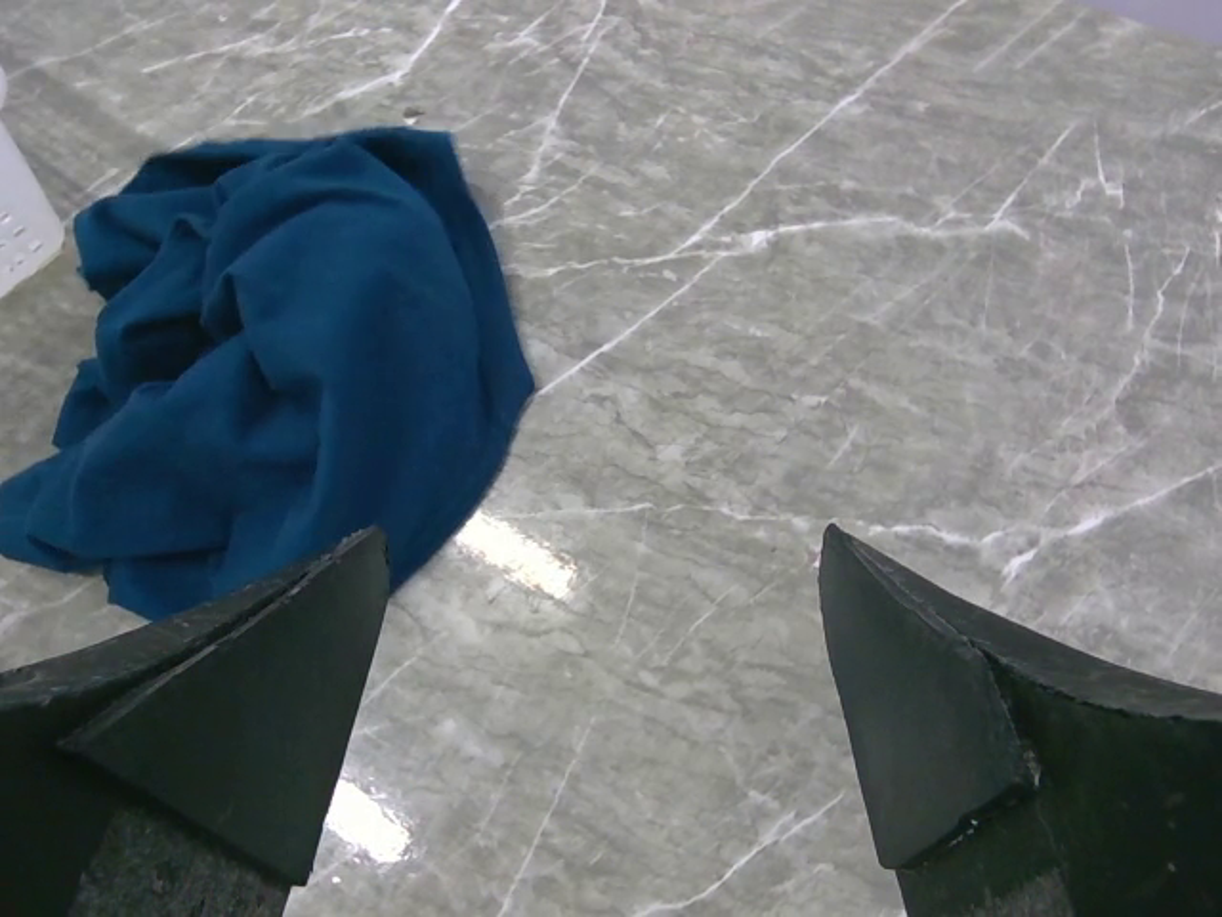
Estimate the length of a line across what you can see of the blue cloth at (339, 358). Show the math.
Real size: about 23.4 cm
Edges: (65, 397), (514, 334)
Size in pixels = sqrt((514 - 65)^2 + (397 - 334)^2) = 453 px
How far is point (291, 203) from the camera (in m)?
0.333
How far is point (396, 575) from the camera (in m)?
0.351
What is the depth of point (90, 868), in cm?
7.1
